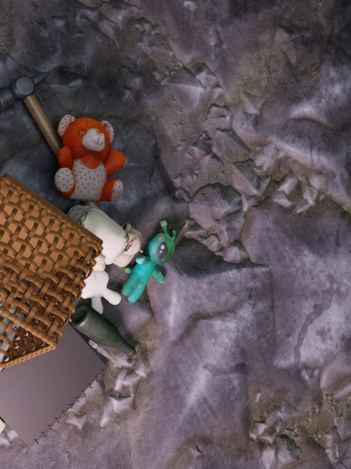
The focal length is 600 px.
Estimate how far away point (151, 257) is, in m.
1.27
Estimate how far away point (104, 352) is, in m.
1.20
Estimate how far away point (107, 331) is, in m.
1.25
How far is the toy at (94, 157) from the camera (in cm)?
121.2
